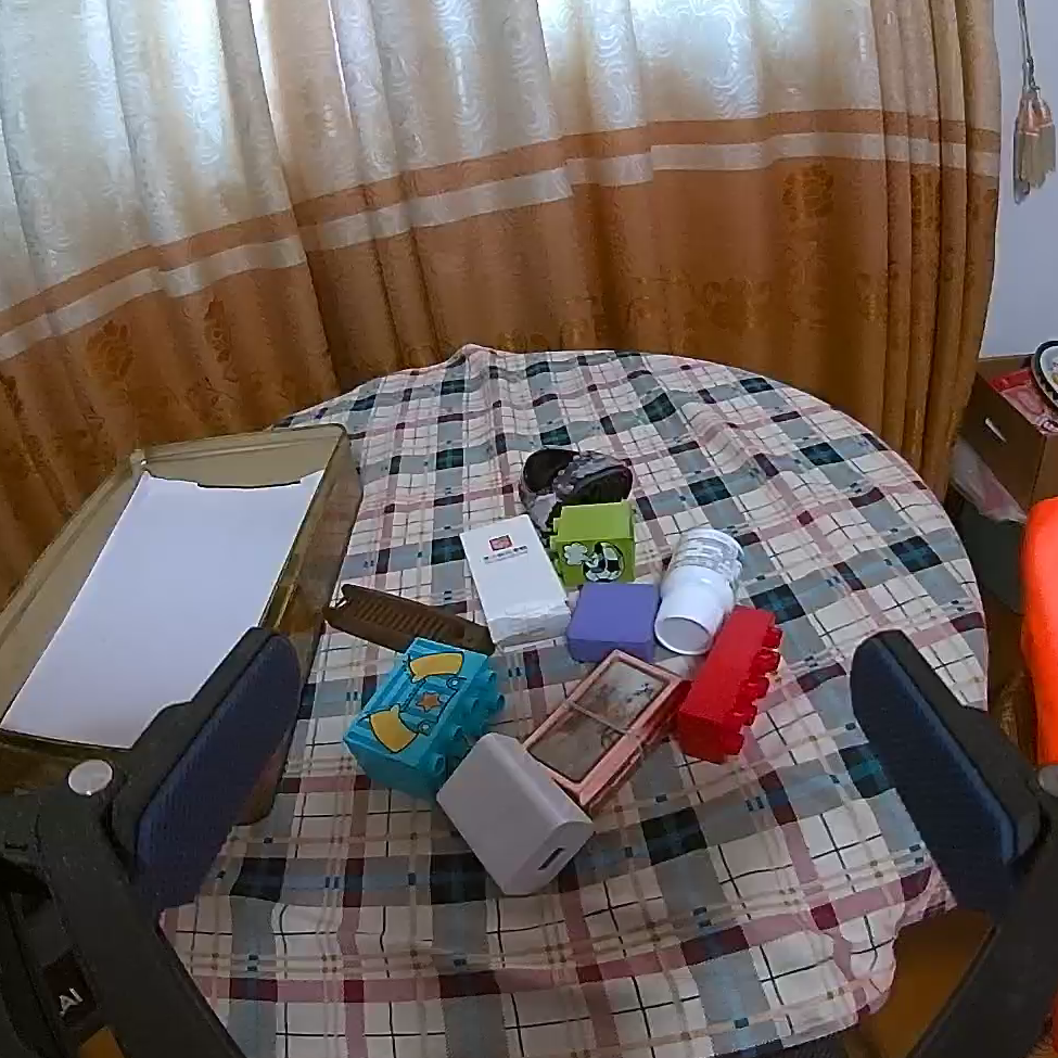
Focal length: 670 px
Using clock directions with 12 straight ahead, is the white bottle at x=702, y=577 nearer 9 o'clock or 3 o'clock for someone behind the camera facing the same way?
3 o'clock
If the white bottle at x=702, y=577 were slid straight up to the top edge of the photo, would it still be in the left half?
No
